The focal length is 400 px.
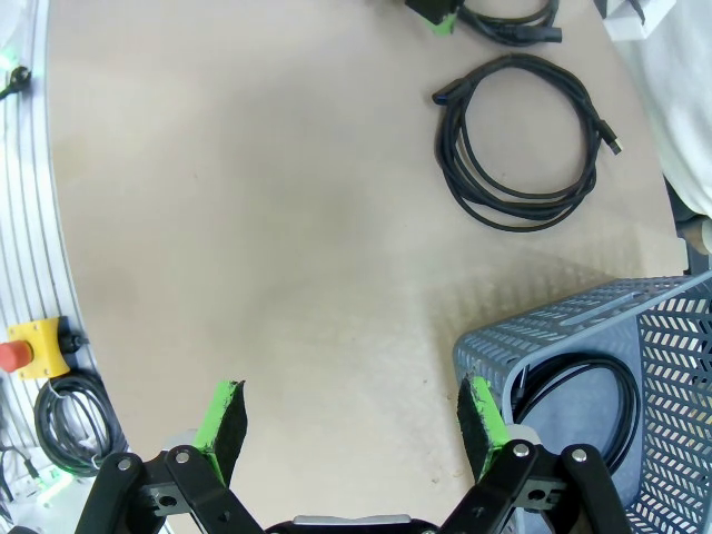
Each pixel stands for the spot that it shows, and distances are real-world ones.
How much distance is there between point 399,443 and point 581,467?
10.49 inches

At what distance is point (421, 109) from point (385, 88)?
3.5cm

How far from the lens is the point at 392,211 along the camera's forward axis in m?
0.32

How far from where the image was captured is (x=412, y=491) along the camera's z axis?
32.9 centimetres

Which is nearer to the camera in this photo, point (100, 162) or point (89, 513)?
point (89, 513)

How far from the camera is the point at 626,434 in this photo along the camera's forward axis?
330mm

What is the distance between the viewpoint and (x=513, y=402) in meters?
0.31

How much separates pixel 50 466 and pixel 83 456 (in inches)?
3.35

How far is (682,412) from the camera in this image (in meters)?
0.28

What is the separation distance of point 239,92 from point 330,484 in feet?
1.14

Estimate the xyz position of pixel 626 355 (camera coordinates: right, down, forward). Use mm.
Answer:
(273, 80, 335)

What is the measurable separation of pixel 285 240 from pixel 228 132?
103 millimetres

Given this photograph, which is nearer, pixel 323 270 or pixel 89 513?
pixel 89 513

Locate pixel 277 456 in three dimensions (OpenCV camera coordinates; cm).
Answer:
(-6.7, 15.6, 31.9)

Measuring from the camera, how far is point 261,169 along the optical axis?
311mm

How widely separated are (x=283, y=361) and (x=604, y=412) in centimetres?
31.8

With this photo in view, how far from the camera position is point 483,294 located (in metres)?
0.33

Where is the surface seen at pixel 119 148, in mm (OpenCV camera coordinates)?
(-208, -112, 301)

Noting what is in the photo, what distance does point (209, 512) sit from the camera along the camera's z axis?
0.07 m

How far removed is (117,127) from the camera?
300mm
